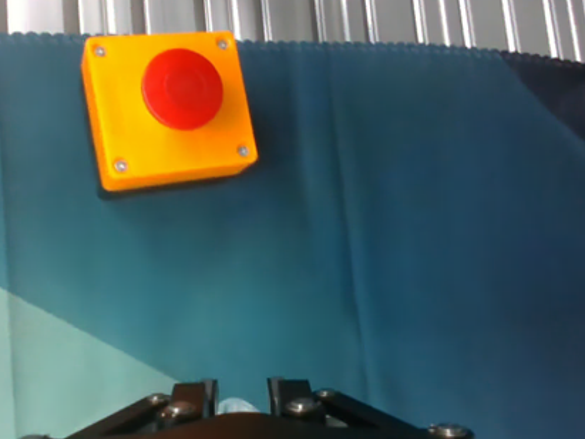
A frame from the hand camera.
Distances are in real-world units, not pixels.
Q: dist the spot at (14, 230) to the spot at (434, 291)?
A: about 267 millimeters
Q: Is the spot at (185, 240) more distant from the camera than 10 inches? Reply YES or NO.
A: YES
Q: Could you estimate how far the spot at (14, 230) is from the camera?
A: about 344 millimeters
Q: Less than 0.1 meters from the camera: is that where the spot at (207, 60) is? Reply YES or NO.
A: NO
